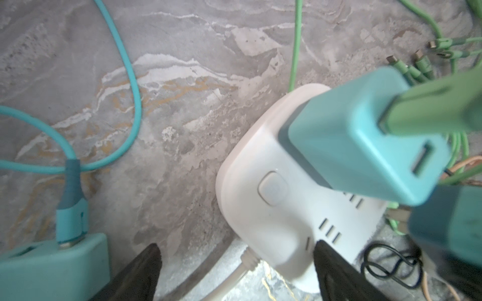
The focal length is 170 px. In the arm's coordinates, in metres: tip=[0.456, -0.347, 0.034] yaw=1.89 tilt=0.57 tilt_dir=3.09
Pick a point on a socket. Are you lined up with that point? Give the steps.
Socket: at (274, 203)
Spot straight below the gripper: (227, 235)
Gap right in the image ≈ 0.019 m
Gap up in the image ≈ 0.026 m
Image right, in the arm's axes = (cos(yaw), sin(yaw)) = (cos(1.89), sin(1.89)) = (-0.314, 0.949)
Image up, in the arm's axes = (-sin(yaw), cos(yaw)) = (-0.949, -0.314)
Move = gap right * image right + gap up * image up = 0.019 * (-0.314, 0.949) + 0.026 * (-0.949, -0.314) = (-0.031, 0.010) m
Target = tip + move = (0.456, -0.347) + (-0.031, 0.010) = (0.425, -0.337) m
Length of the move = sqrt((-0.031)^2 + 0.010^2) = 0.033 m
Lined up (within 0.02 m)? 0.033 >= 0.02, so no
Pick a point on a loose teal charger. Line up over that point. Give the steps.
Loose teal charger: at (52, 260)
Spot straight below the gripper: (227, 235)
Gap right in the image ≈ -0.082 m
Gap up in the image ≈ 0.007 m (measured in the arm's xy plane; from this camera angle, the point appears below the landing spot)
Image right, in the arm's axes = (cos(yaw), sin(yaw)) = (cos(1.89), sin(1.89)) = (-0.314, 0.949)
Image up, in the arm's axes = (-sin(yaw), cos(yaw)) = (-0.949, -0.314)
Move = gap right * image right + gap up * image up = -0.082 * (-0.314, 0.949) + 0.007 * (-0.949, -0.314) = (0.019, -0.080) m
Target = tip + move = (0.456, -0.347) + (0.019, -0.080) = (0.475, -0.427) m
Length of the move = sqrt(0.019^2 + (-0.080)^2) = 0.082 m
Lined up before the move (within 0.02 m)? 0.082 >= 0.02, so no
